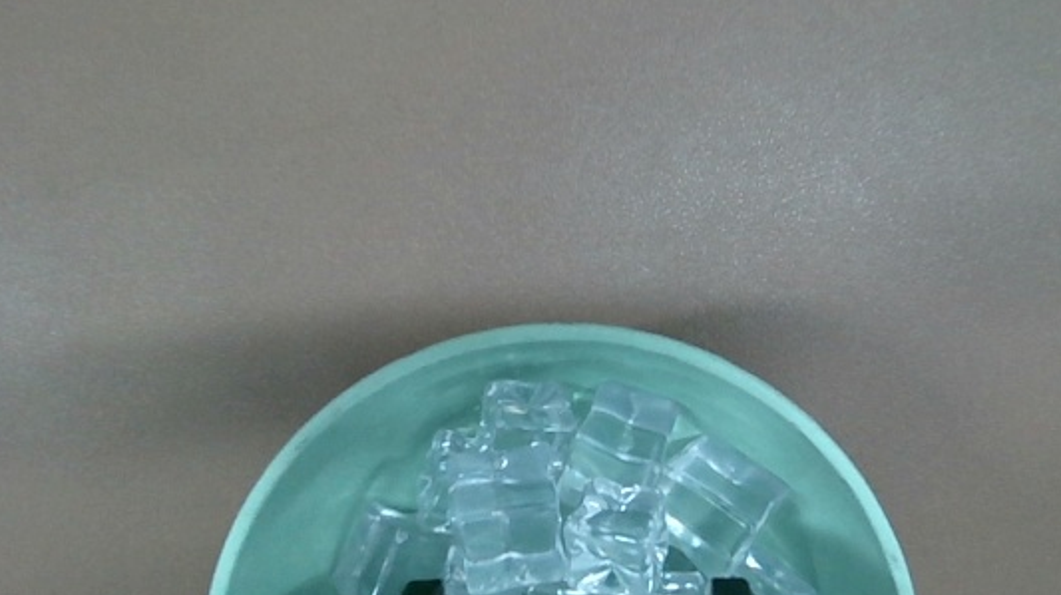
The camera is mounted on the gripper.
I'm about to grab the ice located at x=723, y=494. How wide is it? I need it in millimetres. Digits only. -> 23
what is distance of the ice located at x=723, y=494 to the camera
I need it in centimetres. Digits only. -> 16.6
